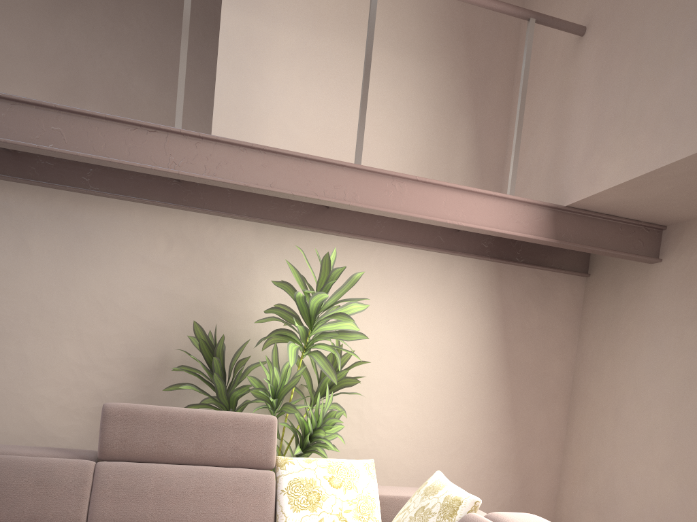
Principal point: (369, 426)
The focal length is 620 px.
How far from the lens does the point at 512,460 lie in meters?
4.34

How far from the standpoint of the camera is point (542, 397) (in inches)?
171

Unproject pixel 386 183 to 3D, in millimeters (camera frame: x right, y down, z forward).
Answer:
(87, -1249, 3174)

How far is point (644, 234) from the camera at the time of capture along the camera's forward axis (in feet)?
11.9

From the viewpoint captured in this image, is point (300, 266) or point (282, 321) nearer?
point (282, 321)

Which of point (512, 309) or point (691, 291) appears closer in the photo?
point (691, 291)

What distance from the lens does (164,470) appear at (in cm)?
276

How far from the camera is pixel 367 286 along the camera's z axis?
12.9ft

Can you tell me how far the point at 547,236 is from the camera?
3.45 m

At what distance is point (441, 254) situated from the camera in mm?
4036

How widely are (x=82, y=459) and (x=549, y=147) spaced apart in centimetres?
308

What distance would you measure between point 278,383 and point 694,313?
2.28 metres

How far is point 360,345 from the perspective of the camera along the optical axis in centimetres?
395

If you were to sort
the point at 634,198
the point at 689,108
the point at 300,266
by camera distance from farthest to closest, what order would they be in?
1. the point at 300,266
2. the point at 634,198
3. the point at 689,108

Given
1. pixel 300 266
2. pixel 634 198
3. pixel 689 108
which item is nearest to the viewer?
pixel 689 108

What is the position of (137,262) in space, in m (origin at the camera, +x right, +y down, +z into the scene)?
(-1.34, -0.94, 3.55)

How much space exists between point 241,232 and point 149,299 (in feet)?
2.21

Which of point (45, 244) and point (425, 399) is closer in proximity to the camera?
point (45, 244)

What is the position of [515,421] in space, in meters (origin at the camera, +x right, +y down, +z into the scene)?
(1.02, -0.03, 4.31)

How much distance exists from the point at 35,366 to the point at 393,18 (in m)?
3.04

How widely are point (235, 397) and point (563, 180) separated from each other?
2196 mm

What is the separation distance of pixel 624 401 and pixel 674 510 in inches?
30.5

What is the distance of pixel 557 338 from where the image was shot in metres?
4.33
